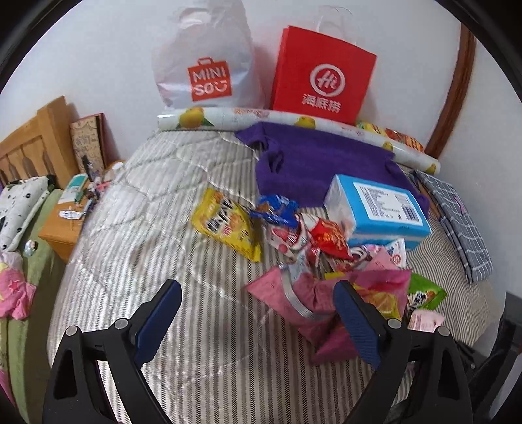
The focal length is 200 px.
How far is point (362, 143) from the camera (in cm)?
42.0
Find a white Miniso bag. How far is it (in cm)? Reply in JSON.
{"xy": [206, 65], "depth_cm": 30.7}
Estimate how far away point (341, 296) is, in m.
0.10
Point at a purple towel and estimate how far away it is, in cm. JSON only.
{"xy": [313, 163], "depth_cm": 36.5}
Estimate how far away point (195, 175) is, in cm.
30.3
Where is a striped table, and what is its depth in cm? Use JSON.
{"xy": [137, 228], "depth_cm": 22.4}
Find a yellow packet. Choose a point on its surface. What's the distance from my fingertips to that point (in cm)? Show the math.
Where the fingertips would meet: pixel (257, 279), depth ≈ 13.1 cm
Yellow packet: pixel (227, 225), depth ≈ 20.4 cm
Ahead = object depth − fingertip depth = 20.4 − 13.1 = 7.3 cm
Right of the fingertips ≈ -3.1 cm
Down from the fingertips ≈ -3.6 cm
Total distance = √(ahead² + right² + down²) = √(7.3² + (-3.1)² + (-3.6)²) = 8.7 cm
